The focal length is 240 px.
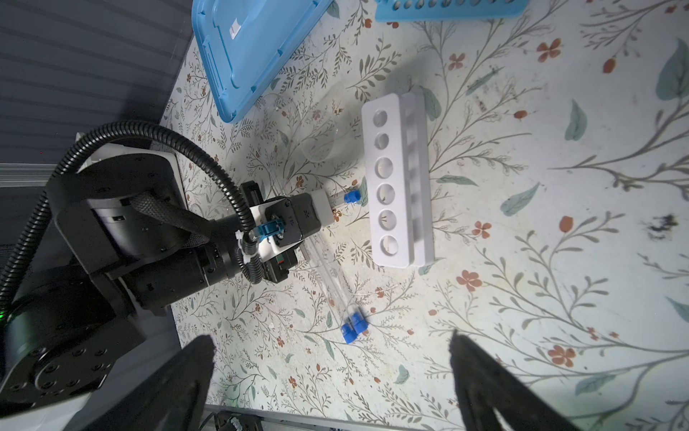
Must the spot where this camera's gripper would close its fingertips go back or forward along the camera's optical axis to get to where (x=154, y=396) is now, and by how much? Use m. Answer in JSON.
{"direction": "back", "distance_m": 0.031}

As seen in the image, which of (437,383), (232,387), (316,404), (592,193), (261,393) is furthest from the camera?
(232,387)

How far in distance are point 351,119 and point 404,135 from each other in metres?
0.10

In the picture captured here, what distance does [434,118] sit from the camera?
0.749 feet

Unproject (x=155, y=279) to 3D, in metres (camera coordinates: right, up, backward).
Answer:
(-0.147, -0.054, -0.202)

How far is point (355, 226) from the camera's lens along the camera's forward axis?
0.30m

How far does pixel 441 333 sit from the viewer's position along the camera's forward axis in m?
0.24

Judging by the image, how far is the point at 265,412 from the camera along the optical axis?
1.553 feet

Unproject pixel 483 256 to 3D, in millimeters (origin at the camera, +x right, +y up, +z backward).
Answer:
(135, -38, -214)

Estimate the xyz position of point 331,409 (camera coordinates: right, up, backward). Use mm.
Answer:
(-1, -275, -357)

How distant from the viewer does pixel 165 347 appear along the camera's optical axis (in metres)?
0.74

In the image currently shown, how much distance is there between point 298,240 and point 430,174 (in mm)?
144

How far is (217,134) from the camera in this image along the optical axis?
0.48m

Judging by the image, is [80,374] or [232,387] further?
[232,387]

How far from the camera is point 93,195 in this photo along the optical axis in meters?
0.15

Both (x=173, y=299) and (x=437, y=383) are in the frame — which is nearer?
(x=173, y=299)

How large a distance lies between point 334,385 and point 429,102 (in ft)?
1.19

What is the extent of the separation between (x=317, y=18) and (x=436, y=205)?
25.3 cm

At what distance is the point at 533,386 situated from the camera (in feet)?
0.66

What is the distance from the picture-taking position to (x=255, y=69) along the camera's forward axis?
0.38 meters

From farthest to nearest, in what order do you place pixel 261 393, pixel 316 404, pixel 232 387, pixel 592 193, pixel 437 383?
1. pixel 232 387
2. pixel 261 393
3. pixel 316 404
4. pixel 437 383
5. pixel 592 193

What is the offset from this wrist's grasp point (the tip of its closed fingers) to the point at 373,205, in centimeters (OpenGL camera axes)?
(3.9, 5.5, -12.8)

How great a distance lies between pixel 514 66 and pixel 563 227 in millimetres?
122

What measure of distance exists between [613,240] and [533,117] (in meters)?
0.10

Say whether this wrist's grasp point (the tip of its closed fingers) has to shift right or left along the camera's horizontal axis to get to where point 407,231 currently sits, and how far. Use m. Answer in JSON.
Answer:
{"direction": "right", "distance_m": 0.065}

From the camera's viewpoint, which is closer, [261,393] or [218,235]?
[218,235]

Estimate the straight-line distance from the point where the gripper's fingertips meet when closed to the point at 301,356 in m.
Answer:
0.34
